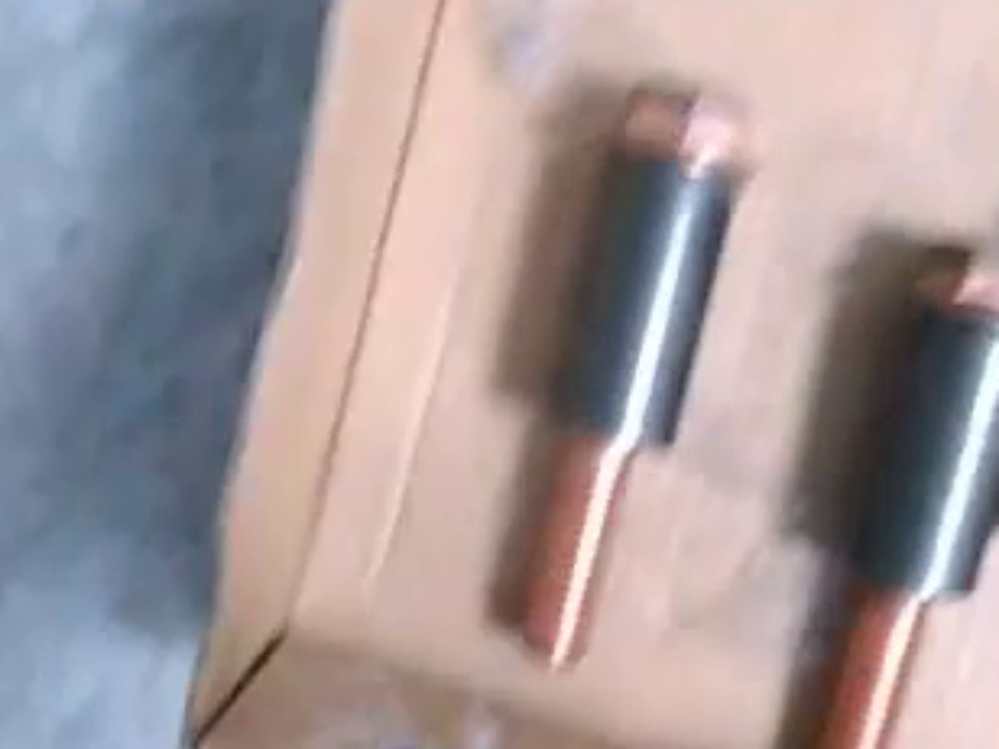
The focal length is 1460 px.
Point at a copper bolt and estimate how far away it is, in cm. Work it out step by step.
Position in the image: (591, 468)
Edges: (544, 657), (599, 437)
Size in the image = √((599 − 544)² + (657 − 437)²) = 227 px
Physical size ≈ 3.1 cm
Depth = focal length × physical size ÷ size in the image = 1460 × 3.1 ÷ 227 = 19.9 cm
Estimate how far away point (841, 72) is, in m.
0.193
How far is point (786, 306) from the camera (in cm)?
19.5
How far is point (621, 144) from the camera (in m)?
0.180
